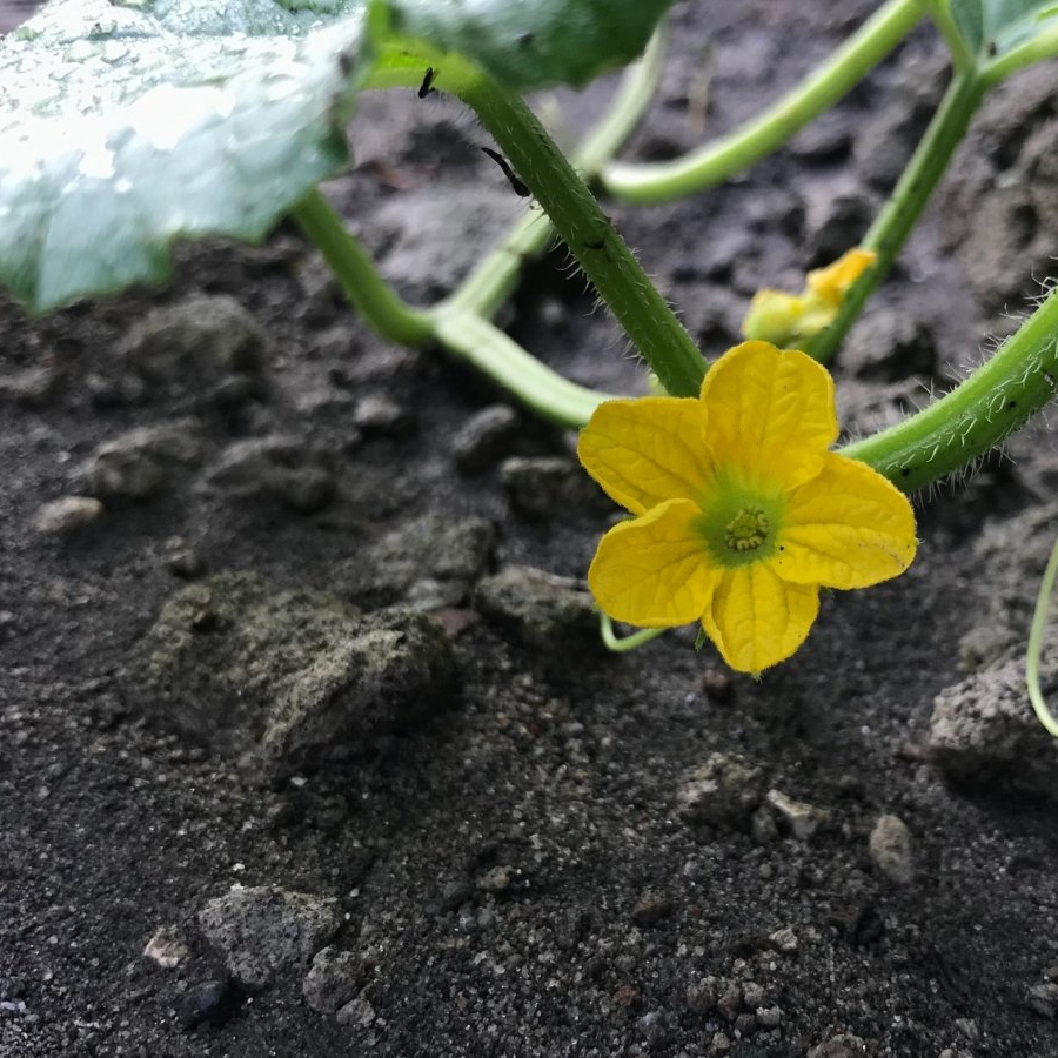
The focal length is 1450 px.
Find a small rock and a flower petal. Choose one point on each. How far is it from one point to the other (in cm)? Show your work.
Small rock: pixel (1016, 742), depth ≈ 16.9 cm
Flower petal: pixel (769, 413), depth ≈ 14.2 cm
Difference across the image ≈ 4.7 cm
Depth difference = 16.9 - 14.2 = 2.7 cm
Total distance = sqrt(difference across the image^2 + depth difference^2) = sqrt(4.7^2 + 2.7^2) = 5.4 cm
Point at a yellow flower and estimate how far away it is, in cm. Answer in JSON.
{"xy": [738, 507], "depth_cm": 15.1}
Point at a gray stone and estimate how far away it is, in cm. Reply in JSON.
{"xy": [287, 673], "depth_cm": 17.0}
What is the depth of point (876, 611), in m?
0.20
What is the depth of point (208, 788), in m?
0.16
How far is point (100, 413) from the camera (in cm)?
20.8
